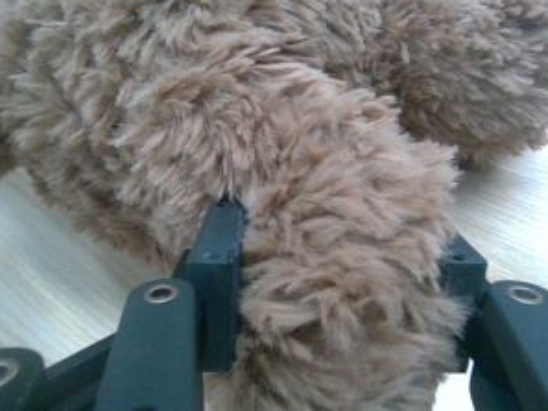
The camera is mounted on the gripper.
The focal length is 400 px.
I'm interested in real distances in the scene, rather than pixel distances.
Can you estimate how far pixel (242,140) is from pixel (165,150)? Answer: 0.019 meters
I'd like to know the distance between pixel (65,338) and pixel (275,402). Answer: 0.112 meters
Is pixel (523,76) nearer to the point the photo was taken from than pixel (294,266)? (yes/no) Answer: No
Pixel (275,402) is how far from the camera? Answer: 0.072 meters
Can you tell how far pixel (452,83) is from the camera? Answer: 0.138 meters
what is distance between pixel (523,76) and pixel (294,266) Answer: 0.113 meters
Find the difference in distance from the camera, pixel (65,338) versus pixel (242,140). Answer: 0.065 meters
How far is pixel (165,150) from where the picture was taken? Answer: 0.092 meters
